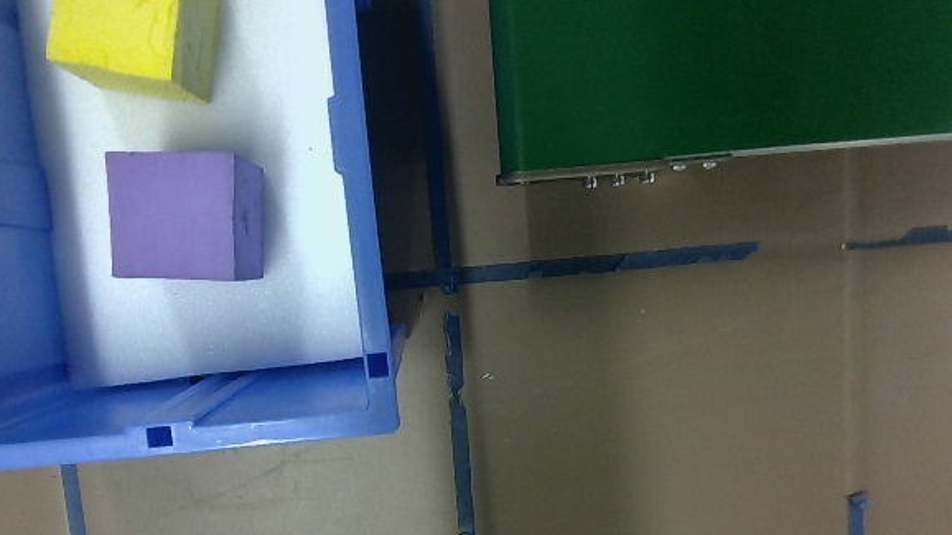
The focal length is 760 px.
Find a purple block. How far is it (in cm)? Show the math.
Position in the image: (182, 213)
Opposite edges: (109, 216), (266, 216)
Size in the image = 266 − 109 = 157 px
Actual size ≈ 7.9 cm
Distance = focal length × actual size ÷ size in the image = 760 × 7.9 ÷ 157 = 38.2 cm
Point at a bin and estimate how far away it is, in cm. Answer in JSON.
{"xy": [147, 432], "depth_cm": 32.2}
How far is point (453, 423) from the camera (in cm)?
46.3
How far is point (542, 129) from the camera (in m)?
0.372
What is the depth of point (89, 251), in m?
0.417
